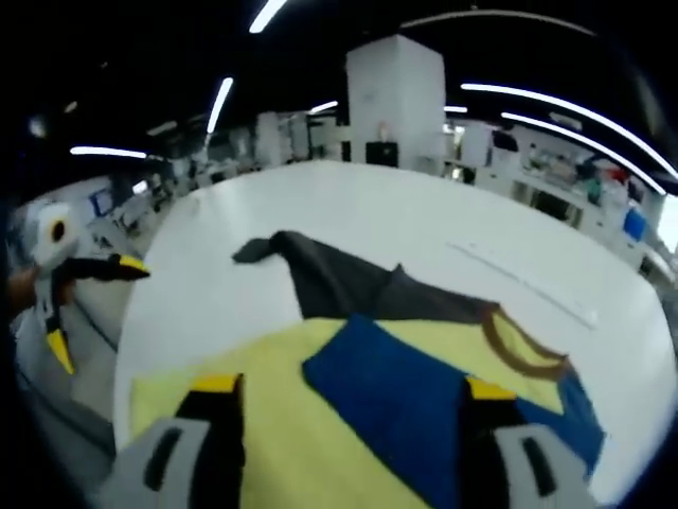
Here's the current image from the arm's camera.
camera to point (332, 358) distance pls
A) 39.2 centimetres B) 19.3 centimetres
B
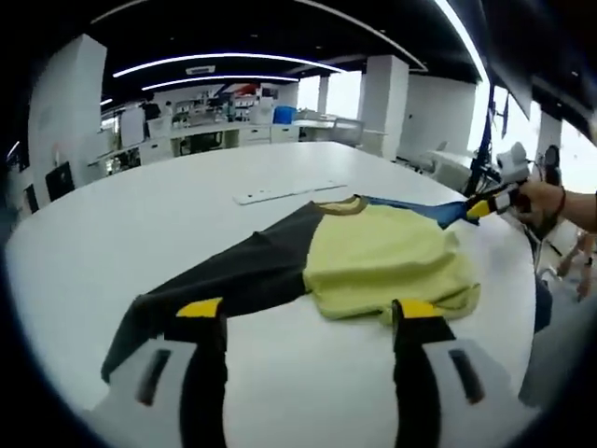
camera to point (169, 129) distance pls
A) 334.9 centimetres B) 165.3 centimetres
B
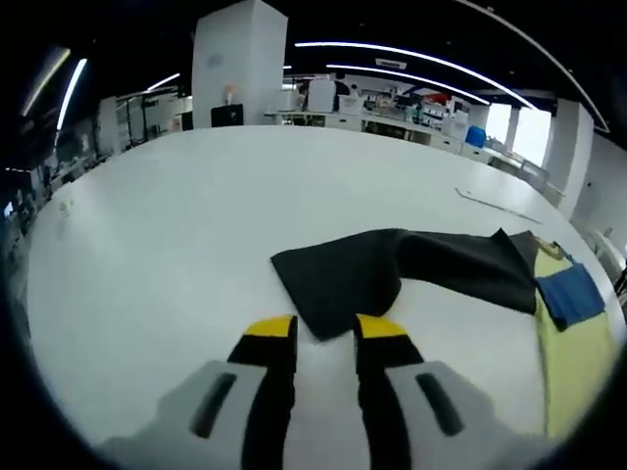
camera to point (205, 121) distance pls
A) 406.2 centimetres B) 206.5 centimetres
B
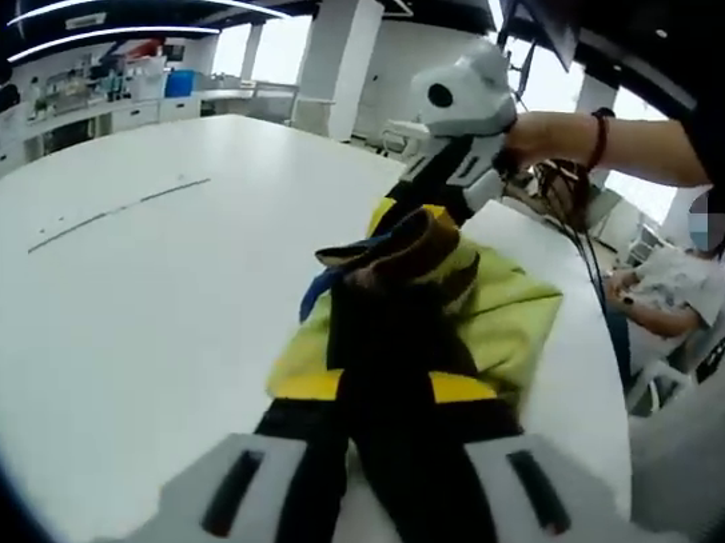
camera to point (226, 298) distance pls
A) 5.7 centimetres B) 12.7 centimetres C) 18.9 centimetres D) 8.5 centimetres
C
